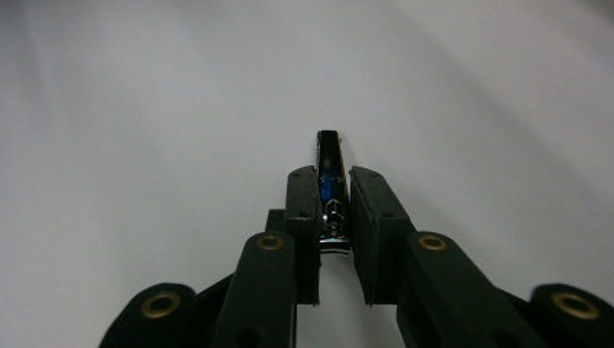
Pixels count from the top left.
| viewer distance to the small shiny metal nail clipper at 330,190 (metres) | 0.094 |
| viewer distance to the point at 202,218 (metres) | 0.128 |
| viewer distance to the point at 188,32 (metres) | 0.173 |
